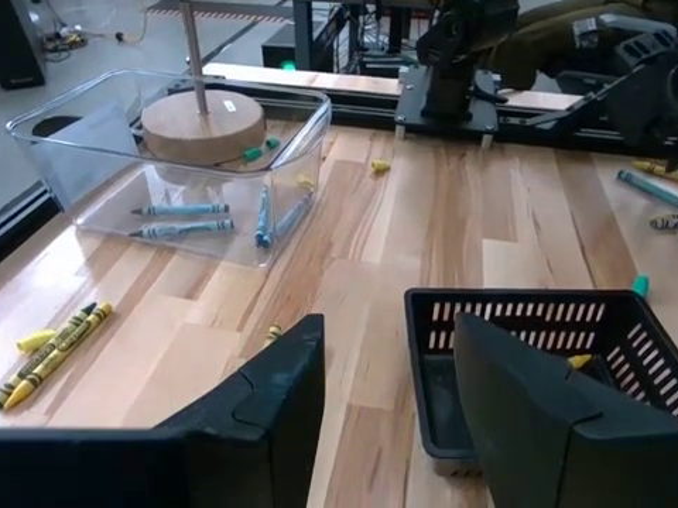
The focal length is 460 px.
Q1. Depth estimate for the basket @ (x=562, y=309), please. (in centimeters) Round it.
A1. I'd say 30 centimetres.

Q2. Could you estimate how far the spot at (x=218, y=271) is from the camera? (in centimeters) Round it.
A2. Around 39 centimetres.

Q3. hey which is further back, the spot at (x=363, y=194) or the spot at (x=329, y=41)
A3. The spot at (x=329, y=41) is the more distant one.

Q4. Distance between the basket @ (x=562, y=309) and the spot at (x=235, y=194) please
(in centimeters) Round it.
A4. Just about 25 centimetres.

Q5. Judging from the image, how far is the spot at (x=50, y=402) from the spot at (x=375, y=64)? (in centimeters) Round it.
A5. Somewhere around 244 centimetres.

